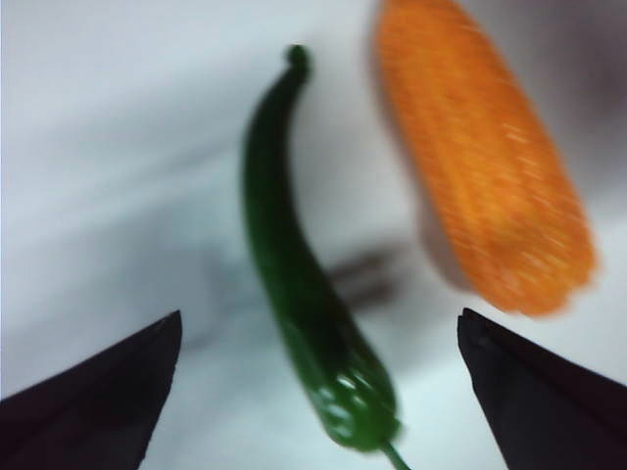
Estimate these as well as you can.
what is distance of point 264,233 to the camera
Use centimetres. 16.4 cm.
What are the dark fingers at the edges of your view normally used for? They are used for gripping and picking up objects.
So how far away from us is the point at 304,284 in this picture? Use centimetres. 15.8 cm.
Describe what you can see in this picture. A long, dark green, pepper-like vegetable and an orange, bumpy object resembling an ear of corn lie on a pale surface, with your two dark gripper fingers at the lower edges.
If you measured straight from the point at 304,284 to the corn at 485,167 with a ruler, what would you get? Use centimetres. 7.5 cm.
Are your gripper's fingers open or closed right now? Your gripper's fingers are open, with a wide gap between them.
